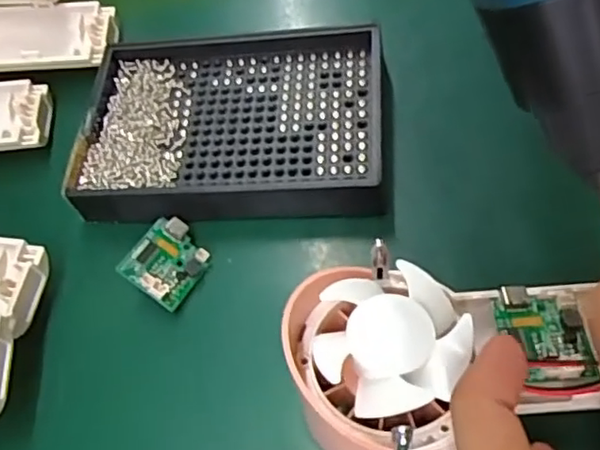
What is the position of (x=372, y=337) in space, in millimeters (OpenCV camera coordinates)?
(22, 34, 188)

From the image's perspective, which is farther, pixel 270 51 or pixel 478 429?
pixel 270 51

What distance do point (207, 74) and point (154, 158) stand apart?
5.3 cm

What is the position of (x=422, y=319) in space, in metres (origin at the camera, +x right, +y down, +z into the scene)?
(0.037, 0.029, 0.190)

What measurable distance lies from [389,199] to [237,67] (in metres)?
0.101

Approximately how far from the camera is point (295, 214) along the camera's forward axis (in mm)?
268

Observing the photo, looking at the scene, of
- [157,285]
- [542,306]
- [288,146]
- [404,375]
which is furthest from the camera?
[288,146]

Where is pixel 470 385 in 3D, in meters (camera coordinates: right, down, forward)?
(0.043, 0.041, 0.157)

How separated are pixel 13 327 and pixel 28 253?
0.104ft

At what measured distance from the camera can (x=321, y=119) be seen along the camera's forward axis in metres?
0.278

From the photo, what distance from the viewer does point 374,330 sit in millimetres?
189

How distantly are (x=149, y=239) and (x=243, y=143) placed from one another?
0.197ft

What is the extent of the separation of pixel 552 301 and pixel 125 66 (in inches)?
8.85

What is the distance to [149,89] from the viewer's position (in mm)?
300

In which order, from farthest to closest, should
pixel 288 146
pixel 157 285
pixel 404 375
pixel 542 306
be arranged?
1. pixel 288 146
2. pixel 157 285
3. pixel 542 306
4. pixel 404 375

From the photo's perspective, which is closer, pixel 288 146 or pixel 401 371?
pixel 401 371

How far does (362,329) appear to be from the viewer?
0.190 m

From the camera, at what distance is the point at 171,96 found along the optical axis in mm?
297

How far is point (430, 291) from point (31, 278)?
0.529 ft

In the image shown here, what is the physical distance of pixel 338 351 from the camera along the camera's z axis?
0.189 m

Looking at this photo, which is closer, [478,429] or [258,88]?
[478,429]

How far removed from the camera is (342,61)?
29.2 centimetres

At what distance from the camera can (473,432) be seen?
0.483ft
